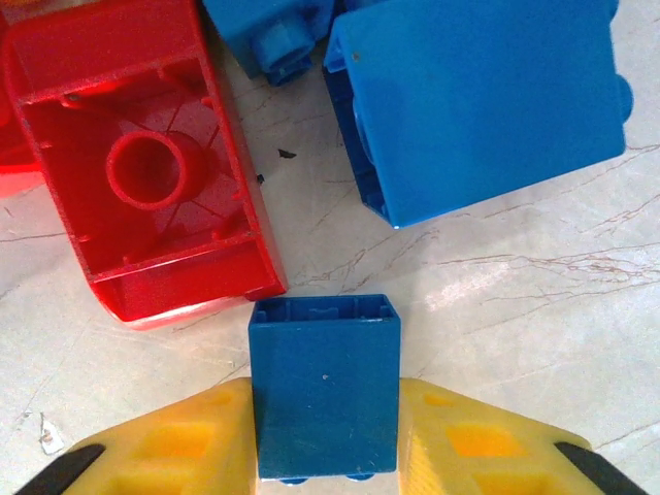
> Depth-wise, which is further back, the tabletop at (536, 309) or the hollow red brick at (155, 175)? Reply in plain English.
the tabletop
> Are the camera and the spot at pixel (70, 429) less than 5.2 cm apart? (yes/no)
No.
> How far does the camera sit from the bigger blue brick at (485, 103)? Report lengths in cm. A rough figure will do. Reply in plain English.
Maybe 6 cm.
> farther from camera: the small blue brick at (324, 352) than the spot at pixel (432, 89)? (yes/no)
Yes.
> Tell me if the spot at pixel (72, 436) is nearer to the camera than 4 cm. (yes/no)
No.
> Estimate the distance from the camera to the spot at pixel (295, 256). Report lengths in cm. A rough figure will do. Reply in plain English.
9 cm or so.
> Please report the distance between the lens and the spot at pixel (276, 139). Report lengths in cm. A rough figure will do. Reply in plain English.
The depth is 9 cm.
> What's the depth to the spot at pixel (342, 227)? Report lengths in cm. A rough figure will do. Reply in plain English.
The depth is 9 cm.
